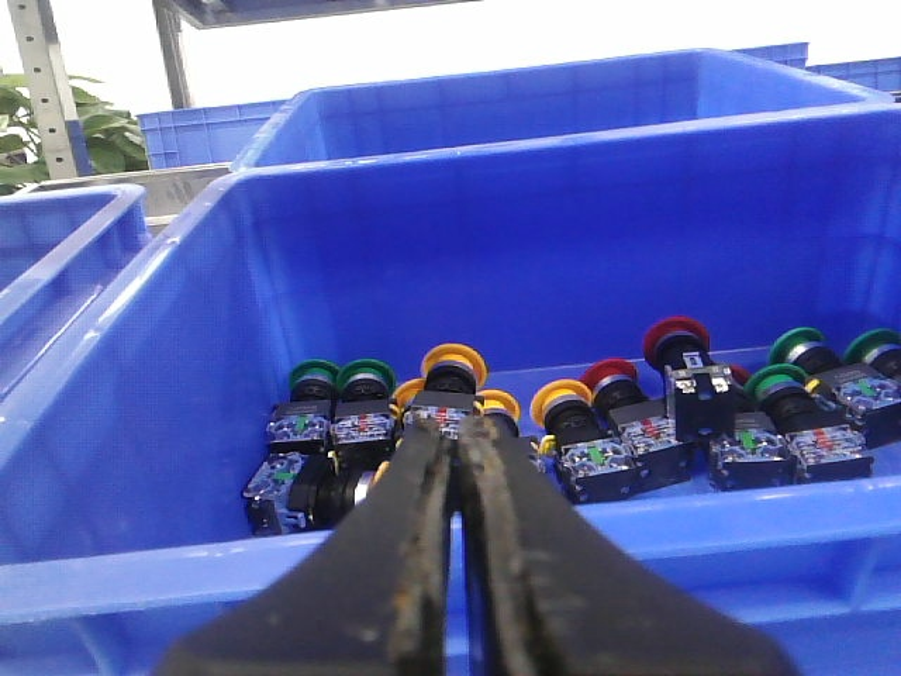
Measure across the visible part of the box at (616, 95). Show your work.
Actual size: about 42.2 cm
Opposite edges: (260, 128), (817, 78)
Size in pixels = sqrt((817 - 260)^2 + (128 - 78)^2) = 559 px
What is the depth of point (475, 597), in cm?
10.0
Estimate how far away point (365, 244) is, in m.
0.429
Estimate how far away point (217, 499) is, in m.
0.319
